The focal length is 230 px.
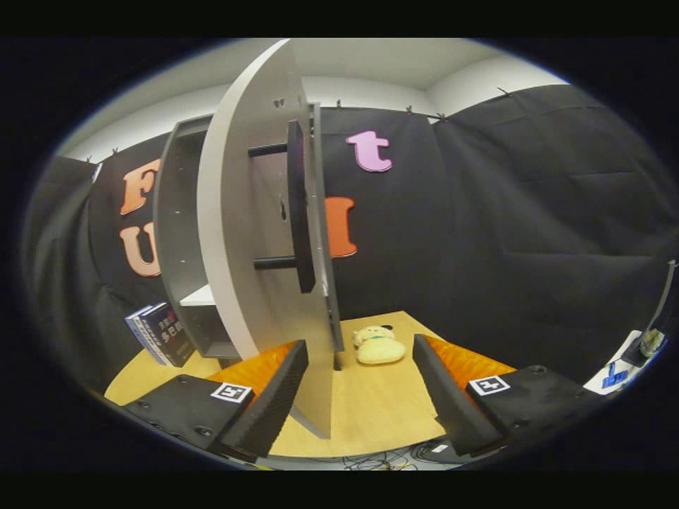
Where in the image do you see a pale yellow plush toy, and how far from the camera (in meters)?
[378, 346], 0.624 meters

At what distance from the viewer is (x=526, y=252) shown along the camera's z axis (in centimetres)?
72.2

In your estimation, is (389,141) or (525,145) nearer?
(525,145)

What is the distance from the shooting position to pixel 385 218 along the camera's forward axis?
103.5 cm

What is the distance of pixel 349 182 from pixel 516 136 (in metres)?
0.821

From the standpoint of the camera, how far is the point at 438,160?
3.442 ft

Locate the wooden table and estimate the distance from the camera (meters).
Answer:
[378,417], 0.394 meters

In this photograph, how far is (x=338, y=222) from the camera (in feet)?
3.235

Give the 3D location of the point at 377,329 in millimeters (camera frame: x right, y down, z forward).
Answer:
(123, 284, 725)

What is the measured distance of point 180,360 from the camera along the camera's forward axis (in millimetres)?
624

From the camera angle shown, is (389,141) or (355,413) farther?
(389,141)

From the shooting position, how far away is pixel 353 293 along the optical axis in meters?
1.048

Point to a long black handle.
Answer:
(299, 205)

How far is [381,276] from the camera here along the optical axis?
1059mm

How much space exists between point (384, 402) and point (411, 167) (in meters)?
1.113

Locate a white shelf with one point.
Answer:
[200, 297]

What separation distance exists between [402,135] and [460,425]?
1.267 metres

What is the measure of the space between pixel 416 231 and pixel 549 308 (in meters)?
0.745

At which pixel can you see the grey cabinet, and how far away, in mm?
(180, 233), 555 mm

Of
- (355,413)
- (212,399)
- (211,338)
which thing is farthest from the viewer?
(211,338)

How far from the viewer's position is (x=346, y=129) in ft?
3.197

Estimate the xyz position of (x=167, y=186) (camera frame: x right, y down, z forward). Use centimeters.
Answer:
(-45.8, -20.9, 46.5)
